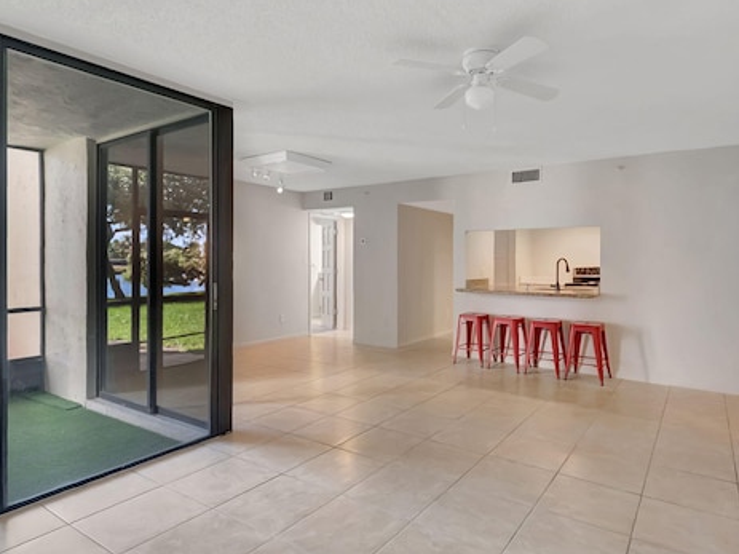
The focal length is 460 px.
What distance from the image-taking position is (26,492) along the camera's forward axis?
290 cm

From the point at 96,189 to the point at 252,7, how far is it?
2.83m

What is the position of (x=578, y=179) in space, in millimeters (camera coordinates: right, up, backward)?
(2542, 1180, -5303)

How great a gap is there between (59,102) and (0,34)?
104cm

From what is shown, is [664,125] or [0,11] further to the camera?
[664,125]

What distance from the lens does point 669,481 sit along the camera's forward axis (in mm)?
2746

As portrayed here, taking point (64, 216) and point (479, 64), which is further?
point (64, 216)

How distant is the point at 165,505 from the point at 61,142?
10.8ft

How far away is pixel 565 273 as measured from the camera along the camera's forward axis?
6.57 meters

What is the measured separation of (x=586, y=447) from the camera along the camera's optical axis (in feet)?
10.8

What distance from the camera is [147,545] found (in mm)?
2350

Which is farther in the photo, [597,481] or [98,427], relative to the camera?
[98,427]

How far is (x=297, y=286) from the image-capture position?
830 cm

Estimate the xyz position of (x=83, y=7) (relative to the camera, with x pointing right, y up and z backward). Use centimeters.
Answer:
(-136, 130, -229)

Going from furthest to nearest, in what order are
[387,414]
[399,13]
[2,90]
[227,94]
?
[387,414] > [227,94] > [2,90] > [399,13]

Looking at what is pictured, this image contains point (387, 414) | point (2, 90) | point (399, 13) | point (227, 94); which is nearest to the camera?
point (399, 13)

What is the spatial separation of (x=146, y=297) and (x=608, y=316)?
15.9 feet

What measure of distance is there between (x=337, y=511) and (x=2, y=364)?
198cm

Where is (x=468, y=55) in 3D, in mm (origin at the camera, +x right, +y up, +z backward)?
(566, 1255, -2504)

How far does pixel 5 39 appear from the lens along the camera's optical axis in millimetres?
2608

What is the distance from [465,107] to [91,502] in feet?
11.7

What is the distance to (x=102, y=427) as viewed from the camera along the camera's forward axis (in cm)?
403

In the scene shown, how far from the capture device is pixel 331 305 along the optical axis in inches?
370
